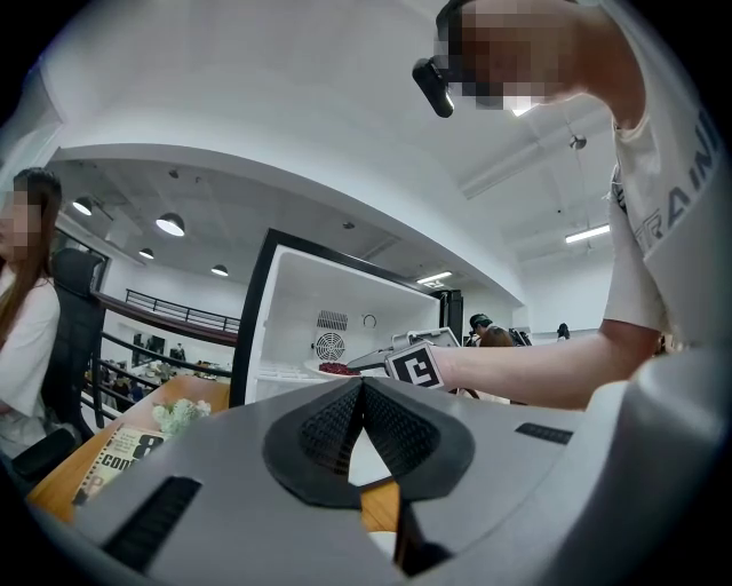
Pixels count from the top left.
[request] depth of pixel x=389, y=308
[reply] about 1.6 ft
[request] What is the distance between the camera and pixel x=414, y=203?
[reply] about 5.7 ft
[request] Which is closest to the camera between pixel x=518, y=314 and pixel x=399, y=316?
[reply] pixel x=399, y=316
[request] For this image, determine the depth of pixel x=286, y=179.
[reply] about 3.7 ft
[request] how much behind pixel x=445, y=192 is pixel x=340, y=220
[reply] about 2.4 ft
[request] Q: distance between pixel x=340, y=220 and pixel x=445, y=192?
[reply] about 5.7 ft
